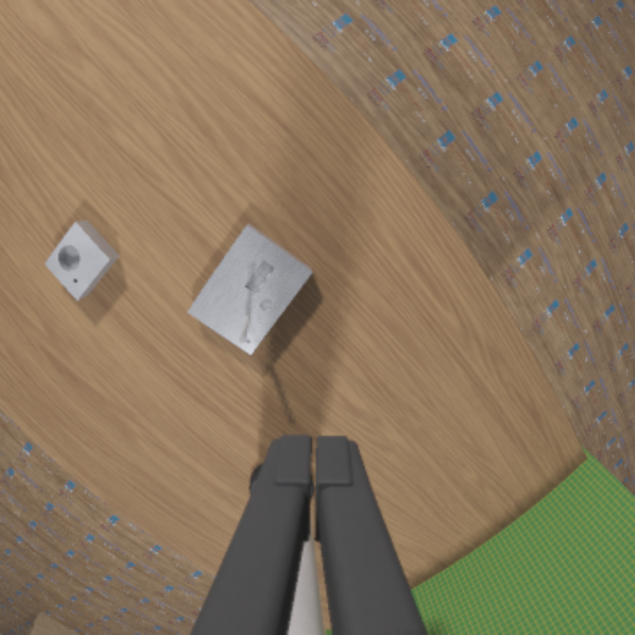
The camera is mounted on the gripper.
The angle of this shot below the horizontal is 72°.
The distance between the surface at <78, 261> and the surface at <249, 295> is 8 in.
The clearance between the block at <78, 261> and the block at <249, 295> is 4 in.
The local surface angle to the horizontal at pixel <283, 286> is 0°.
